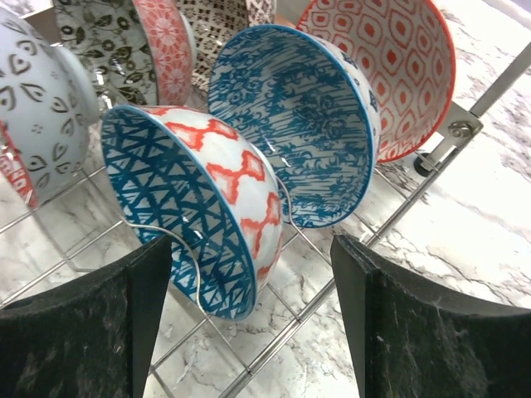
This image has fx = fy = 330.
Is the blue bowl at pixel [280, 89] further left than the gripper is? No.
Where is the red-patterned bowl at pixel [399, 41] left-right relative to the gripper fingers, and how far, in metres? 0.102m to the right.
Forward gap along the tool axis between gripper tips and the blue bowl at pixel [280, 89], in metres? 0.117m.
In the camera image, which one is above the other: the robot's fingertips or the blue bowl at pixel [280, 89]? The blue bowl at pixel [280, 89].
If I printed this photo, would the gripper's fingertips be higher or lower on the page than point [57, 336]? Higher.
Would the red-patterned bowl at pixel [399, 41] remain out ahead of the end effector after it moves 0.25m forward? No.
